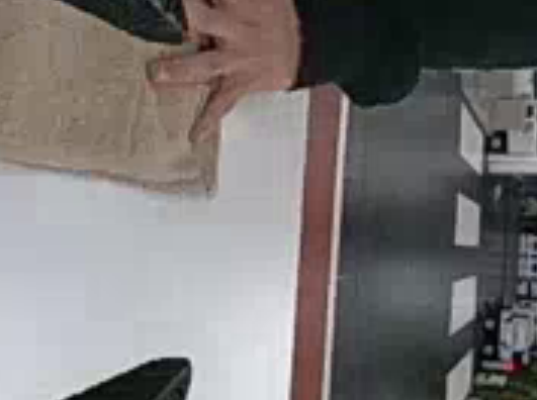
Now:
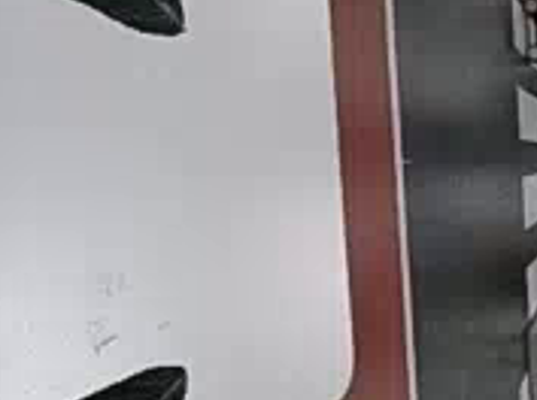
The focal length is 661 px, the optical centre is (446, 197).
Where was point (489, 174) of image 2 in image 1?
[421, 275]
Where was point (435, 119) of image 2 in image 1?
[375, 229]
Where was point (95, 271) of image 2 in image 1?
out of view
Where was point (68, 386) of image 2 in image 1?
out of view
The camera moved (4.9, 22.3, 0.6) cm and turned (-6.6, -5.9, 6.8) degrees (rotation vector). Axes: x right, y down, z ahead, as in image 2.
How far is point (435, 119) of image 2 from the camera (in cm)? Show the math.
Match in image 1: (375, 229)
Lens distortion: small
Without the rotation = (375, 229) rotated by (6.6, 5.9, -6.8) degrees = (443, 157)
Parallax in y = 157 − 119 = 38 px
Pixels from centre = 157 − 197 = -40 px
Depth = (focal length × move down − pixels from centre × move ahead) ÷ parallax = (661 × 22.3 − (-40) × 0.6) ÷ 38 = (14740.3 − (-24)) ÷ 38 = 14764.3 ÷ 38 = 388.5 cm
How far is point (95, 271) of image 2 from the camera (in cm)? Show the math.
Match in image 1: out of view, so can't triangulate
Estimated depth ≈ 36.0 cm
